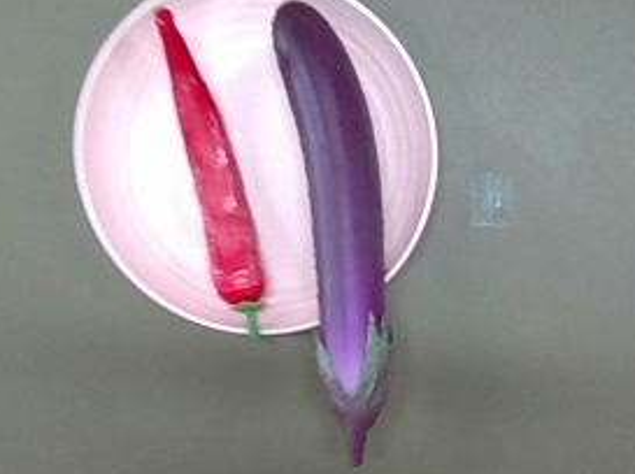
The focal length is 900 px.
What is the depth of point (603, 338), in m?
0.539
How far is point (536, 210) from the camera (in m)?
0.525
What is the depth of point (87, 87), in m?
0.479
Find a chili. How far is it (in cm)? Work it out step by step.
Pixel: (208, 170)
Edges: (187, 45), (250, 331)
Size in pixels = sqrt((250 - 187)^2 + (331 - 45)^2) = 293 px
Real size ≈ 15.8 cm
Depth = focal length * real size / size in pixels = 900 * 15.8 / 293 = 48.5 cm
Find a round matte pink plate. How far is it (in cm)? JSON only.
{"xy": [131, 205], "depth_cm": 50.7}
